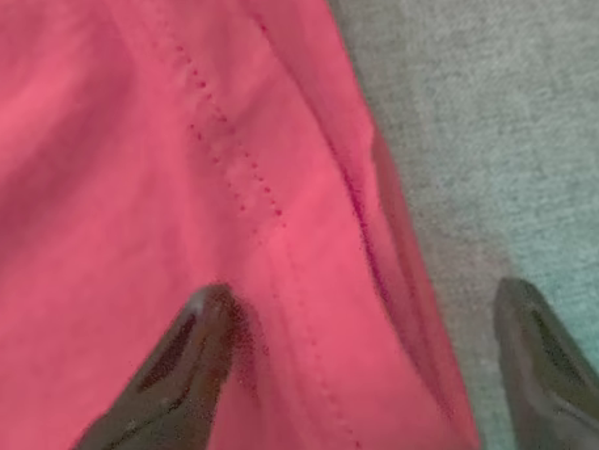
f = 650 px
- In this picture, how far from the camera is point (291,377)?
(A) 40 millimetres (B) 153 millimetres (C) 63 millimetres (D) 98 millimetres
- D
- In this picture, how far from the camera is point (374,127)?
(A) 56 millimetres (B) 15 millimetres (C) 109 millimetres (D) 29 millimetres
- C
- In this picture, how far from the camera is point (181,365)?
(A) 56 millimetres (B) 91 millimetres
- B
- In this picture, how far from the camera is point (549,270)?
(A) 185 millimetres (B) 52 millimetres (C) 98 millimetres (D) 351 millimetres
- C
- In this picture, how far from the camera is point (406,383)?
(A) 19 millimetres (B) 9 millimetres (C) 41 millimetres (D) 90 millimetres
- D
